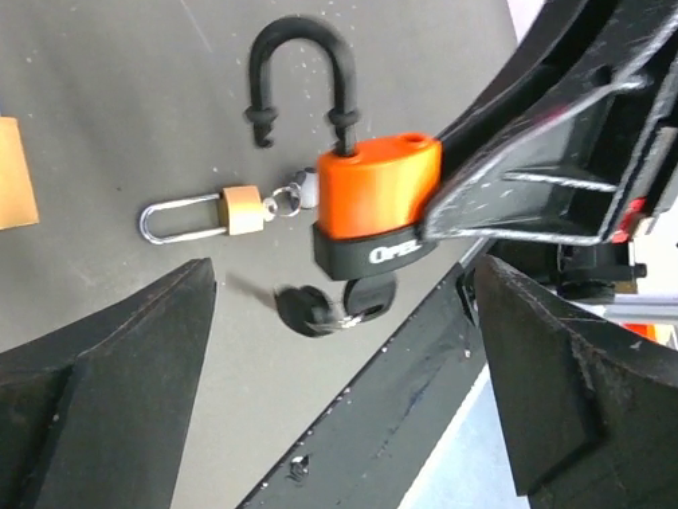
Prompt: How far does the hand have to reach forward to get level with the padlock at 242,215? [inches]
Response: 4.9 inches

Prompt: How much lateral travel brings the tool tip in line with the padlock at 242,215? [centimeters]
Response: Left by 6.3 centimeters

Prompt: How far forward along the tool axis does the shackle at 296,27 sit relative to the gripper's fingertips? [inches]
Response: 2.1 inches

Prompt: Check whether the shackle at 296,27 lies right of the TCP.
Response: No

